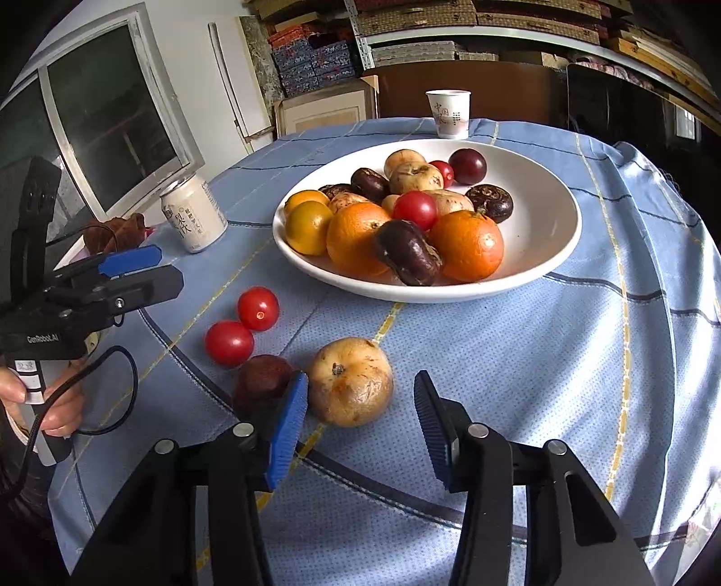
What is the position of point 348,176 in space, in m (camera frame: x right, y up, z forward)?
(-0.015, 0.148, 0.288)

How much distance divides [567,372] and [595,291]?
72 millimetres

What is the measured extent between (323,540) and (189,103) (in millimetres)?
1624

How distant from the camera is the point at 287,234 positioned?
18.3 cm

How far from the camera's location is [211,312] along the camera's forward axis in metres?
0.215

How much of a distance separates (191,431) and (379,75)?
4.761 ft

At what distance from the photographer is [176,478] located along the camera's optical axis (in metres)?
0.053

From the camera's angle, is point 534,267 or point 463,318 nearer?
point 534,267

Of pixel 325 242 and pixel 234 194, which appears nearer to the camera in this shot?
pixel 325 242

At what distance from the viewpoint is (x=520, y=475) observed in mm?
60

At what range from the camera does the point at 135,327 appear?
0.768 feet

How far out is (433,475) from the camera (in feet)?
0.346

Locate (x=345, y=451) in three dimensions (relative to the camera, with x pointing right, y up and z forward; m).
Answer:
(-0.008, -0.070, 0.122)

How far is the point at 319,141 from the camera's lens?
1.685 feet

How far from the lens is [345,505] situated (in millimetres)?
103

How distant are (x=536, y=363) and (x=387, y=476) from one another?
0.096 metres

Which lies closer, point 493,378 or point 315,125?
point 493,378

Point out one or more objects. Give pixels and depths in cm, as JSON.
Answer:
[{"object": "bowl", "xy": [531, 275], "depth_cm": 12.2}, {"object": "tabletop", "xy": [518, 369], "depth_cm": 12.8}, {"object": "tan fruit", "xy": [349, 380], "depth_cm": 11.6}, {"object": "dark fruit", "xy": [261, 378], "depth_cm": 11.9}]
